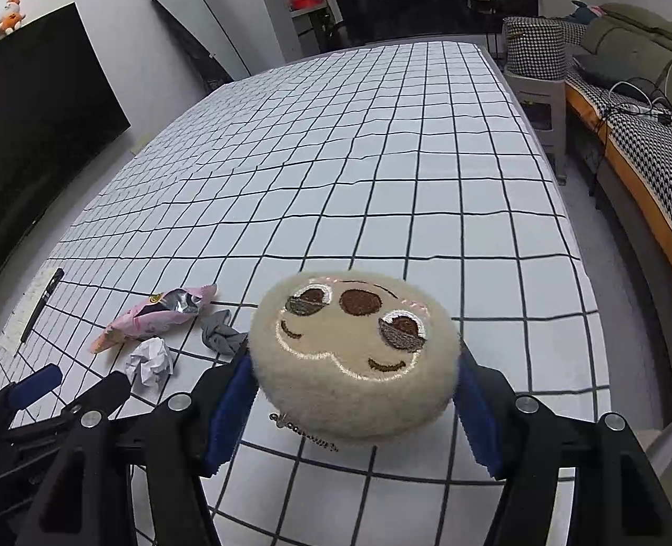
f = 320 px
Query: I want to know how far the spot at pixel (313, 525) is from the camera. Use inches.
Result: It's about 4.9 in away.
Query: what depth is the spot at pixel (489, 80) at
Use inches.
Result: Maybe 15.9 in.
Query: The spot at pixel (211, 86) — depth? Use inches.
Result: Close to 74.4 in.
